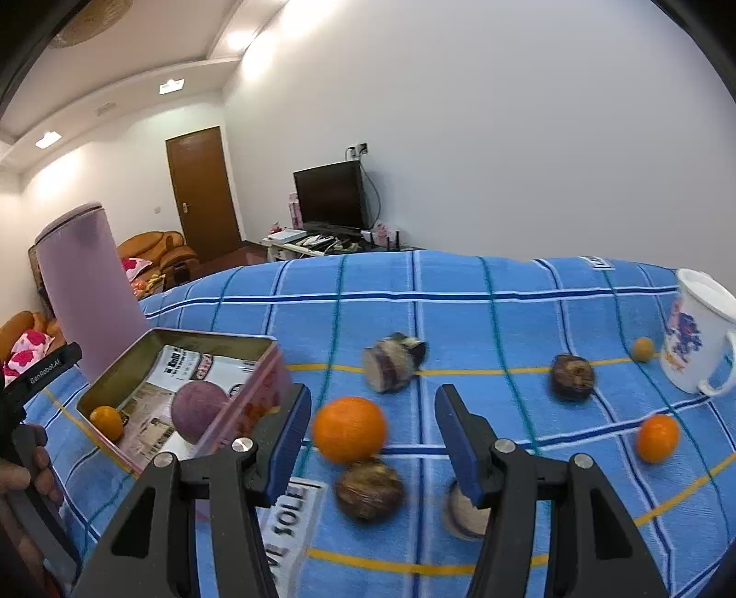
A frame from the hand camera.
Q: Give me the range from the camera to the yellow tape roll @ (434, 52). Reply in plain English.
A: I can't spot any yellow tape roll.
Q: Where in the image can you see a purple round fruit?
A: (199, 411)
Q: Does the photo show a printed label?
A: yes
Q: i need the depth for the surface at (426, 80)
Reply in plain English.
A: I'd estimate 103.5cm.
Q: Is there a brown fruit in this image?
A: yes
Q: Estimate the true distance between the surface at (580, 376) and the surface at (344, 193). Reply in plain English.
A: About 173.5cm apart.
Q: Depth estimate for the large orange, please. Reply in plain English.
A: Looks like 15.8cm.
